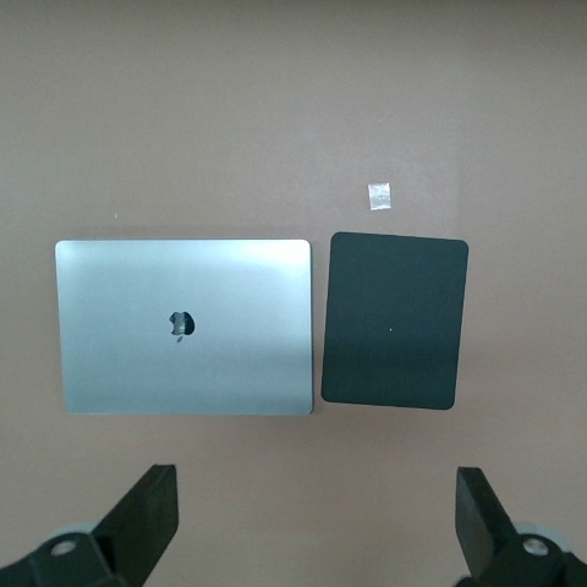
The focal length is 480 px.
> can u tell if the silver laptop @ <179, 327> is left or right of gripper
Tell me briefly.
Relative to the end effector, the silver laptop @ <179, 327> falls on the left.
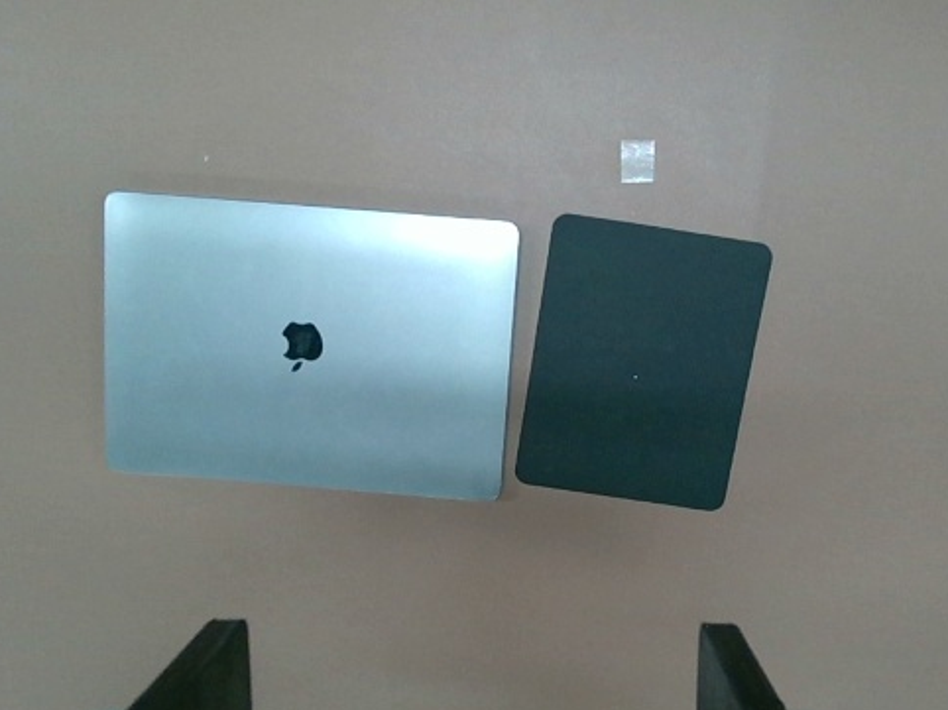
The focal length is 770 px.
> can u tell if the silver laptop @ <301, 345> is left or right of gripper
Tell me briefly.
Relative to the end effector, the silver laptop @ <301, 345> falls on the left.
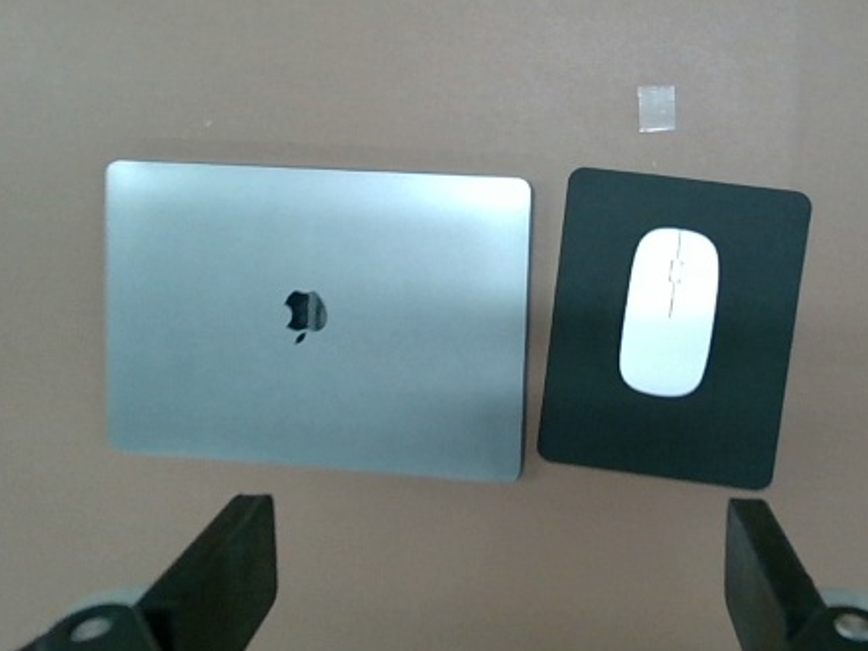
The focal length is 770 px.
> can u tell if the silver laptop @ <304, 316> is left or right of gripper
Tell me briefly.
Relative to the end effector, the silver laptop @ <304, 316> falls on the left.
